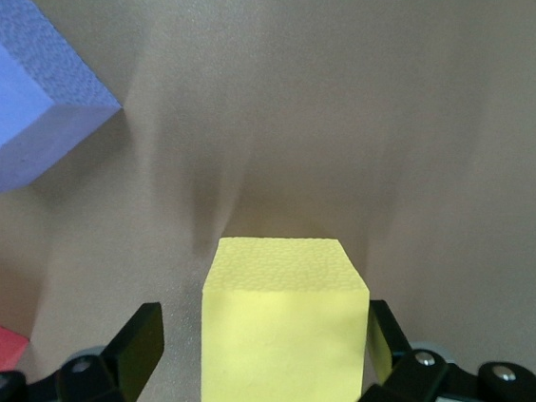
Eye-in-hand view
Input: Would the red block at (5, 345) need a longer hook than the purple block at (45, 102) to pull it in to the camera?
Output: Yes.
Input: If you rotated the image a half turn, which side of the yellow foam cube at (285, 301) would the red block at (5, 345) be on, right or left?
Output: Right.
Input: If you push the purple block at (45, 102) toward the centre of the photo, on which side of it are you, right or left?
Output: Left.
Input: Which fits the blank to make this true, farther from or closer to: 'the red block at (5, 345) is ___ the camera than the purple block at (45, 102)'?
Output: Farther from.
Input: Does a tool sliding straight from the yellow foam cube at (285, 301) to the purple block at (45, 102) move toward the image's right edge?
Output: No.
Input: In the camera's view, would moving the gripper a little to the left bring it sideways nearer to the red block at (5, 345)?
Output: Yes.
